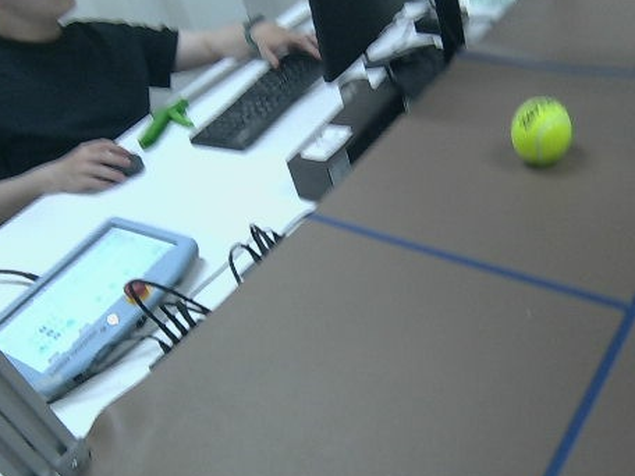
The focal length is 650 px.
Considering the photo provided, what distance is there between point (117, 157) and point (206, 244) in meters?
0.301

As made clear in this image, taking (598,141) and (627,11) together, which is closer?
(598,141)

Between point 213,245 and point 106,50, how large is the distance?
0.590m

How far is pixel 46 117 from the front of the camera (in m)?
1.238

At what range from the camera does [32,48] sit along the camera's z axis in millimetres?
1235

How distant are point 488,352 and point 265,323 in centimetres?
22.5

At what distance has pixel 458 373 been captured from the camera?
21.30 inches

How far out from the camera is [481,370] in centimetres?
53.7

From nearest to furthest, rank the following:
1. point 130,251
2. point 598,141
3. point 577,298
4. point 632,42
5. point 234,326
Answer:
point 577,298
point 234,326
point 598,141
point 632,42
point 130,251

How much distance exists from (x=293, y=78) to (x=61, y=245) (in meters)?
0.499

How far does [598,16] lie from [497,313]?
1.790 ft

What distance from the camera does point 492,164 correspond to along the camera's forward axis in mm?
736

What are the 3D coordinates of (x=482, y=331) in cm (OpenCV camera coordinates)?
(14.7, 8.4, 56.6)

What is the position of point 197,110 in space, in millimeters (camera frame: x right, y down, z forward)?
(-224, -237, 1235)

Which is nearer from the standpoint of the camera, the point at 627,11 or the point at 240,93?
the point at 627,11

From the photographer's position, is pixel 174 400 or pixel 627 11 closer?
pixel 174 400

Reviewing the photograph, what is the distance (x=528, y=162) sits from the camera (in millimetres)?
717

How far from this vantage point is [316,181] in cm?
88.5

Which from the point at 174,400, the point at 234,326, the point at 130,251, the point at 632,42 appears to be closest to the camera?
the point at 174,400

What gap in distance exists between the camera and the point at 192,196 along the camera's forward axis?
1042mm

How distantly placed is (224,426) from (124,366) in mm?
278

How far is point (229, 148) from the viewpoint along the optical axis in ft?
3.638

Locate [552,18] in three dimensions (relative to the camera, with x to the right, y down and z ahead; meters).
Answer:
(0.335, -0.313, 0.928)
